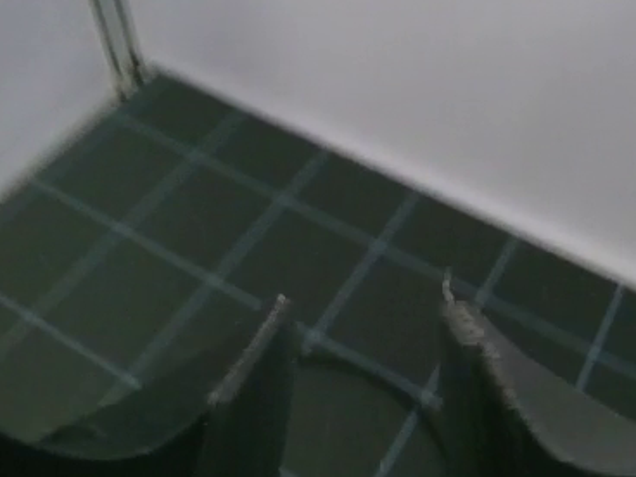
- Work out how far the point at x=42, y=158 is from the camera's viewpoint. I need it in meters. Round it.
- roughly 0.69 meters
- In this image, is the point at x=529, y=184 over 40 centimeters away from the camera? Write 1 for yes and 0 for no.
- 1
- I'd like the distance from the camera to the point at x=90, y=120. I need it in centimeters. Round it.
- roughly 72 centimeters
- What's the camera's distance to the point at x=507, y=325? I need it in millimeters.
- roughly 567 millimeters
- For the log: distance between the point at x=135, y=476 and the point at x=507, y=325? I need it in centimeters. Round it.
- roughly 54 centimeters
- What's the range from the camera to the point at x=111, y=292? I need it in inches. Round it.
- roughly 23 inches
